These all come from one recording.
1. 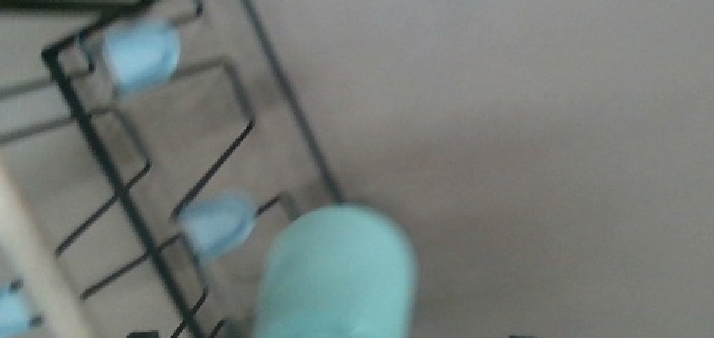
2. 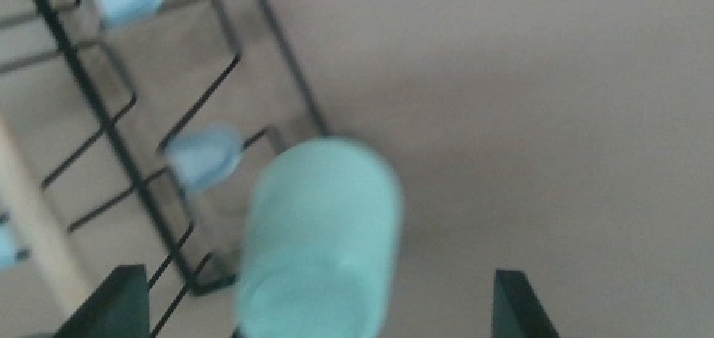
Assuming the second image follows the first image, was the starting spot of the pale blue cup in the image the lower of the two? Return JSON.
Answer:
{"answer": "yes"}
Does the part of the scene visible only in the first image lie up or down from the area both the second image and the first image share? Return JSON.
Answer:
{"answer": "up"}
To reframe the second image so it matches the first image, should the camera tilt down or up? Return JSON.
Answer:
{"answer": "up"}
